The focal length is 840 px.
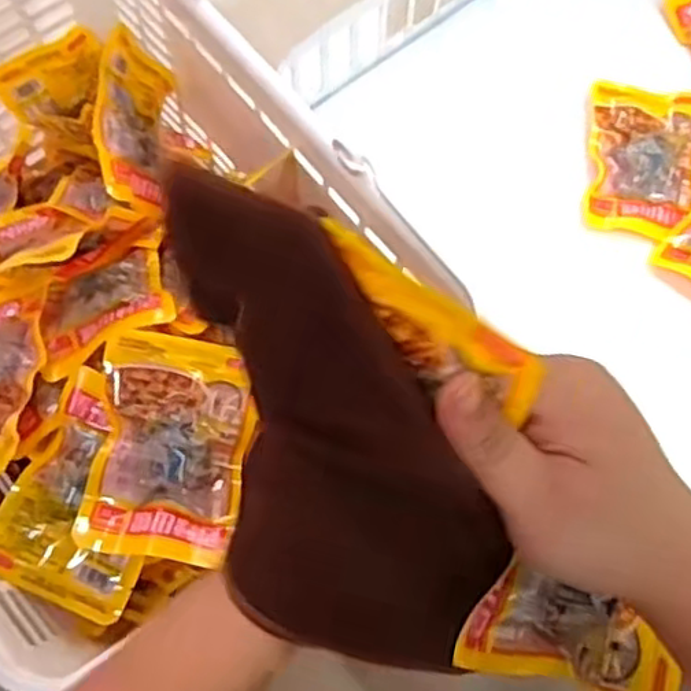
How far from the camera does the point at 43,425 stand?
468 millimetres

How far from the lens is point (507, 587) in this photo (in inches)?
11.13

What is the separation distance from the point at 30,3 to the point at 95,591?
399mm

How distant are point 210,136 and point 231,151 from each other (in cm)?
2.0

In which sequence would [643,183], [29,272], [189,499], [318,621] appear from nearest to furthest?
1. [318,621]
2. [189,499]
3. [29,272]
4. [643,183]

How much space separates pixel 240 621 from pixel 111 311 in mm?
250

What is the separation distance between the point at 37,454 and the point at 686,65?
526 millimetres

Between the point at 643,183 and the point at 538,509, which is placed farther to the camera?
the point at 643,183

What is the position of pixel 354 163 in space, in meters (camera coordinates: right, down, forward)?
(0.005, -0.099, 0.460)

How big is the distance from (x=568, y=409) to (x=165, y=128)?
0.465 m

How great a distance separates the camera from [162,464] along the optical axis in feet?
1.437

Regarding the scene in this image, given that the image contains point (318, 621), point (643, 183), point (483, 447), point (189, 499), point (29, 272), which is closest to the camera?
point (483, 447)

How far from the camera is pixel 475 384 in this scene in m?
0.237

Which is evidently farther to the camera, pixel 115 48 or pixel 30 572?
pixel 115 48

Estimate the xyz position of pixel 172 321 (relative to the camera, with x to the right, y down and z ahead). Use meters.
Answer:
(-0.100, -0.014, 0.484)

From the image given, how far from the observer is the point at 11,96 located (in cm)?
62.3

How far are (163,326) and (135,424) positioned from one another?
6.7 centimetres

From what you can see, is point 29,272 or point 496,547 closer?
point 496,547

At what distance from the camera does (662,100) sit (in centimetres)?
59.5

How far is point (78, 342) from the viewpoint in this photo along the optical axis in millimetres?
483

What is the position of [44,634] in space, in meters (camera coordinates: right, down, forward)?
(-0.159, 0.153, 0.440)

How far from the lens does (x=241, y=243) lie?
0.272 meters

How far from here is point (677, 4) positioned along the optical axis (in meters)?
0.634
